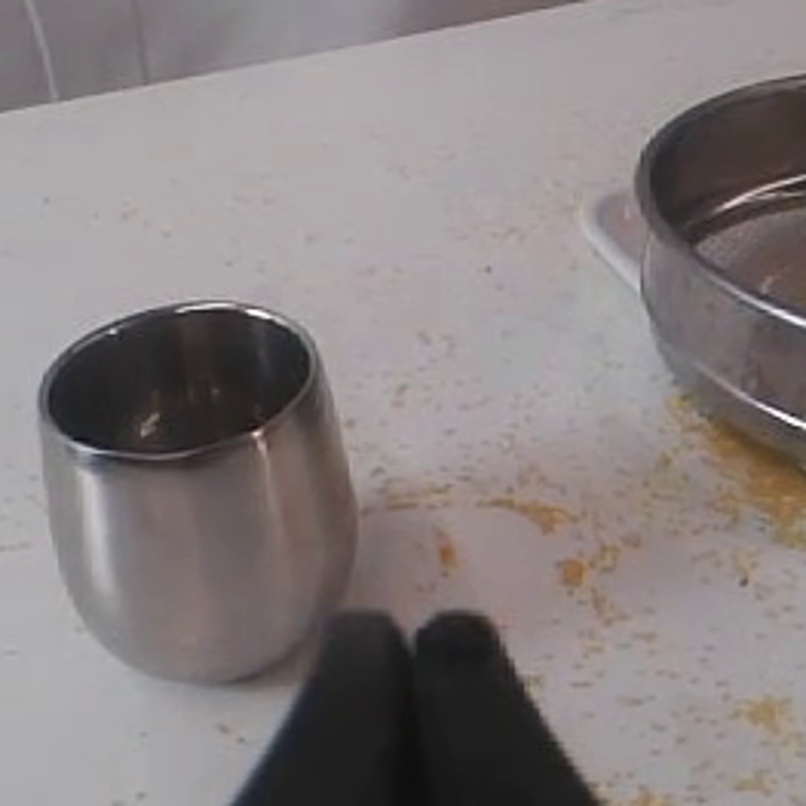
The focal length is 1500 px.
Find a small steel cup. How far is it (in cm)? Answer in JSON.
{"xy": [197, 479], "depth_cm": 33.2}
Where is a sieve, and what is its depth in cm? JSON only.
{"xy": [792, 191], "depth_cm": 54.6}
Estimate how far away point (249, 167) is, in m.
0.636
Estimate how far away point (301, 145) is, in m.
0.652
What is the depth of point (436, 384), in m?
0.478
